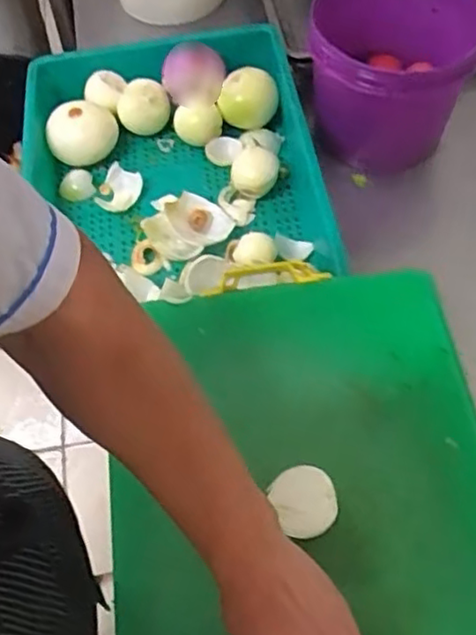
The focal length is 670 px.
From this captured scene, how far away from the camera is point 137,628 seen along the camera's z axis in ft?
1.861

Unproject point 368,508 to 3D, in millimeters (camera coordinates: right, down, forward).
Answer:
(118, 173, 613)

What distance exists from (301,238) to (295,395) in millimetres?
279

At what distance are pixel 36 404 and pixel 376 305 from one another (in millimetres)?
1114

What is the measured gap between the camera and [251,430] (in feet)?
2.111

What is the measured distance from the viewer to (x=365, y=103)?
836mm

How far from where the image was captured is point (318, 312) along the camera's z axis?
0.706 meters

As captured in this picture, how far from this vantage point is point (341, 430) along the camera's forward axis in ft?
2.115

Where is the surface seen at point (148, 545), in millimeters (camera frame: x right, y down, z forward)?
(-78, 198, 580)

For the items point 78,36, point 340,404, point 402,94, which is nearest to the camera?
point 340,404

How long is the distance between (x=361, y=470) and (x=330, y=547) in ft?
0.244

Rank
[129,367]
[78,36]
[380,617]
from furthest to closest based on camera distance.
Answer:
[78,36], [380,617], [129,367]

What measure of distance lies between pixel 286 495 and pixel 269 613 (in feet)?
0.470

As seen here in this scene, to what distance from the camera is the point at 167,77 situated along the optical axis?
3.071 feet

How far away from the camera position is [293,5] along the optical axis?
1.082m

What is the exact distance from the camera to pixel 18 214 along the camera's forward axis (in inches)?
14.53

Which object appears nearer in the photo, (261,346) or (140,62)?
(261,346)

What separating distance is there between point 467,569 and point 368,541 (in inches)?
3.31

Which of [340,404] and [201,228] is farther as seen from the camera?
[201,228]

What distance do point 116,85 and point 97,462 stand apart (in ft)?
2.868

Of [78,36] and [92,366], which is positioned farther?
[78,36]

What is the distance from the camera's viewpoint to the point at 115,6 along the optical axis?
1.117 m

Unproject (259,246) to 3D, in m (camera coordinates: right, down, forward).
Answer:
(0.027, -0.090, 0.838)
